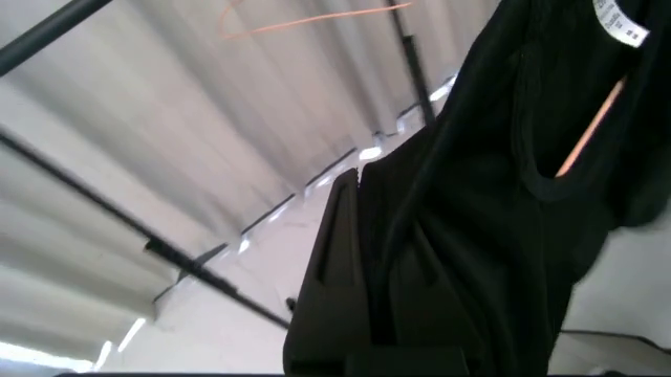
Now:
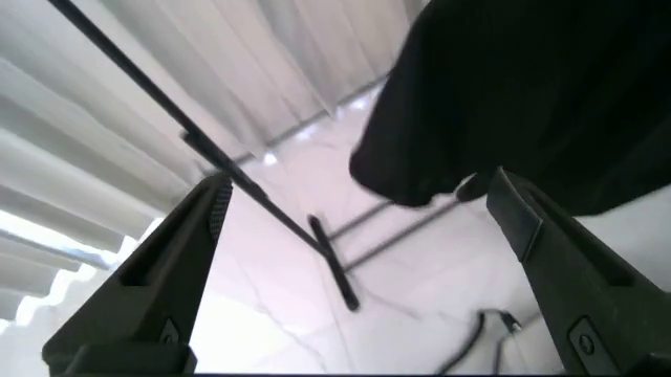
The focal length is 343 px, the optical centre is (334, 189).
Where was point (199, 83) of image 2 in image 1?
[170, 184]
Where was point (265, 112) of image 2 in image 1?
[237, 202]
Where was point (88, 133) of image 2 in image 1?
[61, 245]
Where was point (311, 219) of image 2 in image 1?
[291, 303]
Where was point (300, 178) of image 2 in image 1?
[275, 262]
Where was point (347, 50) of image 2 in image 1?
[307, 138]
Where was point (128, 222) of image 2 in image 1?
[103, 329]
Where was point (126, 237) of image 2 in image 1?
[101, 346]
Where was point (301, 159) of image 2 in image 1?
[275, 243]
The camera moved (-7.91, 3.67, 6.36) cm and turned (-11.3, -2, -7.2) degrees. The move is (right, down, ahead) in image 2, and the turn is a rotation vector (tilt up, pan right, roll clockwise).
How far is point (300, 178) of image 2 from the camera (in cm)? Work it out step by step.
Same point in image 1: (275, 262)
Lens distortion: small
Without the rotation = (275, 262) rotated by (11.3, 2, 7.2) degrees = (284, 186)
Shift in x = 284 - 300 = -16 px
Pixels from centre = 284 - 334 = -50 px
Depth = (focal length · move right - pixels from centre · move ahead) / shift = (343 · (-7.91) - (-50) · 6.36) / (-16) = (-2713.13 - (-318)) / (-16) = -2395.13 / (-16) = 149.7 cm
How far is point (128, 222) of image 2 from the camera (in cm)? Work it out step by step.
Same point in image 1: (103, 329)
Lens distortion: small
Without the rotation = (103, 329) rotated by (11.3, 2, 7.2) degrees = (120, 227)
Shift in x = 120 - 128 = -8 px, too small to triangulate
Depth by eye ≈ 153.6 cm
